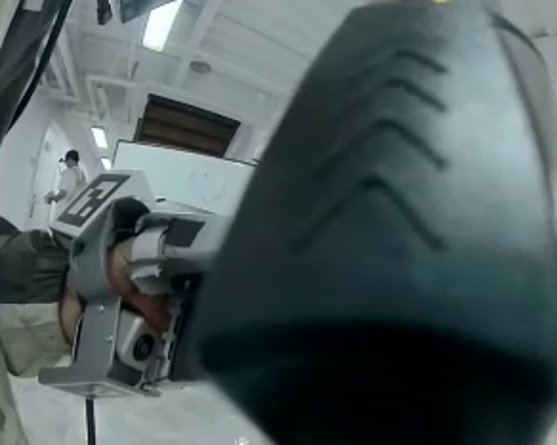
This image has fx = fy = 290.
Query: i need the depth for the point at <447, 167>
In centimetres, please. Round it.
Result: Roughly 11 centimetres.
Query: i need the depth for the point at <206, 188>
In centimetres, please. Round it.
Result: Roughly 236 centimetres.
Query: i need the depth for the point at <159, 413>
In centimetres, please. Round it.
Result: Roughly 153 centimetres.
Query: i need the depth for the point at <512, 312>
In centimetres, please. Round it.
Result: Roughly 8 centimetres.
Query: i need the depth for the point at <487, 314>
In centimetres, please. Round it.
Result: Roughly 8 centimetres.
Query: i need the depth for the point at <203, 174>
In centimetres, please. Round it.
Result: Roughly 236 centimetres.
